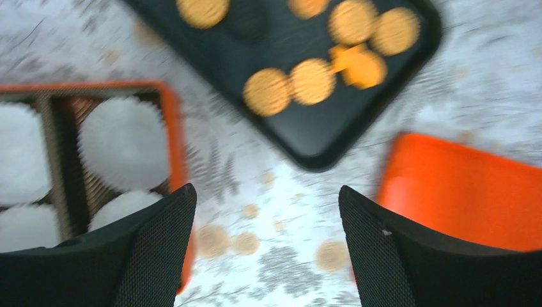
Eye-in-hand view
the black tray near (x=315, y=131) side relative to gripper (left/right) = right
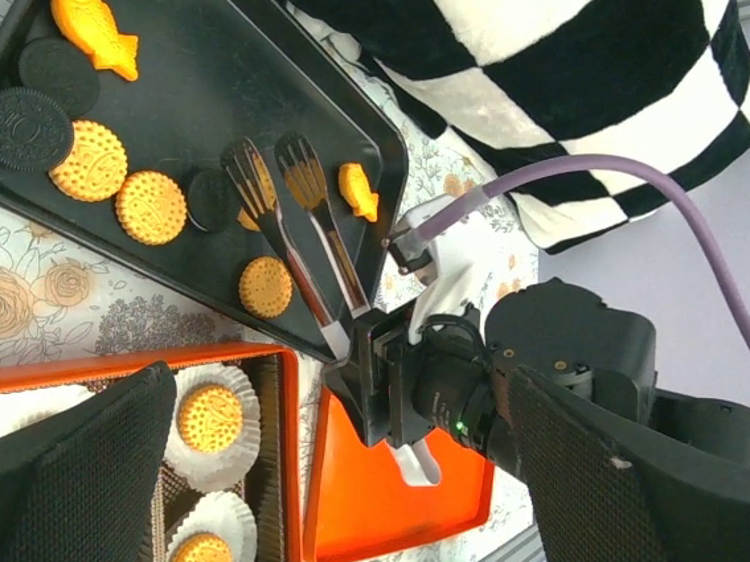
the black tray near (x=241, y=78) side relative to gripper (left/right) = left
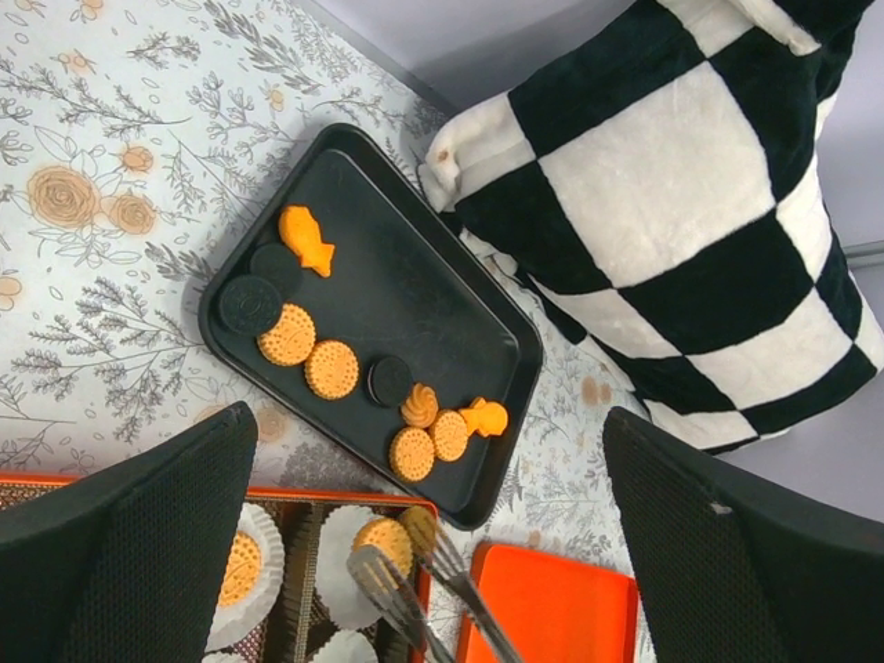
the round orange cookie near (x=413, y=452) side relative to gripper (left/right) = left
